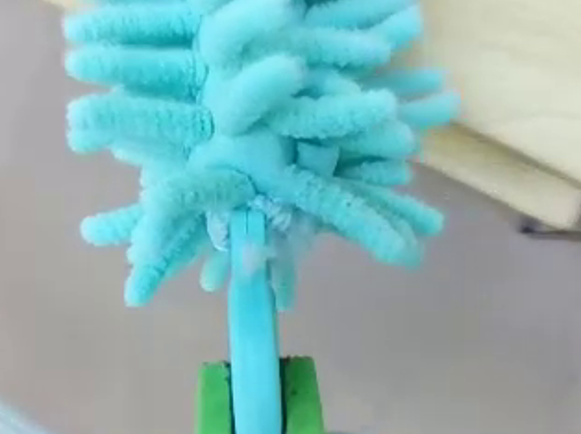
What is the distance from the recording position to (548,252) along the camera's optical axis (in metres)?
0.518

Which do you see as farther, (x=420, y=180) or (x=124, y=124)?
(x=420, y=180)

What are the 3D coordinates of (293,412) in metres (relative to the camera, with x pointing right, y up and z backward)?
(0.001, -0.037, -0.121)

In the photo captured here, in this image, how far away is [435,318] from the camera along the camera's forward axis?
1.764 ft

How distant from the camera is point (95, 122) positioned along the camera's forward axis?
4.95 inches

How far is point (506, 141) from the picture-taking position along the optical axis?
20.0cm

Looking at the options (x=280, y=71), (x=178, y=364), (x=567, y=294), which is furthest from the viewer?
(x=178, y=364)

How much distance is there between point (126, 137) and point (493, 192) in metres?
0.291

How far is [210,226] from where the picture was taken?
4.97 inches

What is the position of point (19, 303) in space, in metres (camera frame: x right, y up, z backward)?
(-0.268, -0.088, -0.621)

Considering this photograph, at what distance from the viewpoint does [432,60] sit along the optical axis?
204 millimetres

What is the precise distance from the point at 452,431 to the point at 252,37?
48.9cm

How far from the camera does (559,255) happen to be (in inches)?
20.30

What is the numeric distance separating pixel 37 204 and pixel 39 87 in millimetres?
116

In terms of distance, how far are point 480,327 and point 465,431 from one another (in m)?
0.089

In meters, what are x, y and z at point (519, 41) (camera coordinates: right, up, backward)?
(0.073, 0.055, -0.199)

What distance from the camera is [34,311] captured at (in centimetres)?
61.7

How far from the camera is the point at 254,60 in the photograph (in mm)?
116

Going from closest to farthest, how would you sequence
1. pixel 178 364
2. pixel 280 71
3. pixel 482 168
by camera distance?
pixel 280 71 → pixel 482 168 → pixel 178 364

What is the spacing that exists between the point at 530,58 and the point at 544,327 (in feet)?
1.225

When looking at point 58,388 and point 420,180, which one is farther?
point 58,388

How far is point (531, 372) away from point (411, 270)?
0.438ft

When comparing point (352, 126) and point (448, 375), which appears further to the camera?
point (448, 375)
